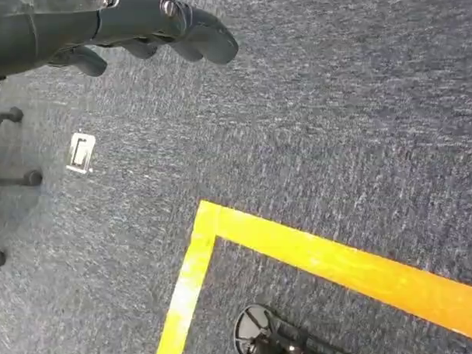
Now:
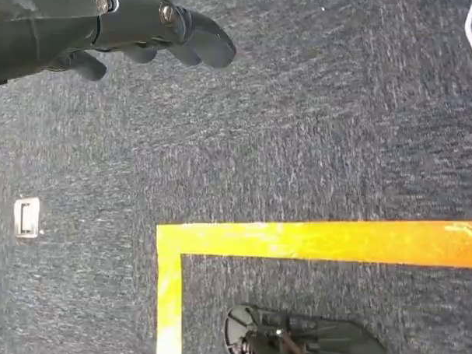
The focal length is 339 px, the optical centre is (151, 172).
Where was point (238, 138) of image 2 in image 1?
[313, 137]
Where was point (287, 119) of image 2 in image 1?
[378, 133]
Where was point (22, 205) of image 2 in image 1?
[79, 140]
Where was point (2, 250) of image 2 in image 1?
[52, 175]
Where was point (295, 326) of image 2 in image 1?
[311, 347]
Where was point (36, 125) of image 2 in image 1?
[109, 64]
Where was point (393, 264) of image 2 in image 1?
[447, 329]
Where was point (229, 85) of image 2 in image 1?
[323, 76]
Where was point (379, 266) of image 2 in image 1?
[429, 325]
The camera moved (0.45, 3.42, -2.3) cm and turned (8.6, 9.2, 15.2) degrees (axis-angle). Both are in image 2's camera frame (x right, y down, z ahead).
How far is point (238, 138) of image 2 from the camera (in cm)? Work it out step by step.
Same point in image 1: (313, 137)
Lens distortion: small
With the camera's turn undone = (313, 137) rotated by (-8.6, -9.2, -15.2) degrees = (242, 157)
Parallax in y = 157 − 138 = 19 px
Pixels from centre = 157 − 172 = -15 px
Depth = (focal length × move down − pixels from centre × move ahead) ÷ parallax = (339 × 3.42 − (-15) × (-2.3)) ÷ 19 = (1159.38 − 34.5) ÷ 19 = 1124.88 ÷ 19 = 59.2 cm
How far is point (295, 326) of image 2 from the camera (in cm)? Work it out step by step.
Same point in image 1: (311, 347)
Lens distortion: small
With the camera's turn undone = (311, 347) rotated by (-8.6, -9.2, -15.2) degrees = (305, 357)
Parallax in y = 357 − 326 = 31 px
Pixels from centre = 357 − 172 = 185 px
Depth = (focal length × move down − pixels from centre × move ahead) ÷ parallax = (339 × 3.42 − 185 × (-2.3)) ÷ 31 = (1159.38 − (-425.5)) ÷ 31 = 1584.88 ÷ 31 = 51.1 cm
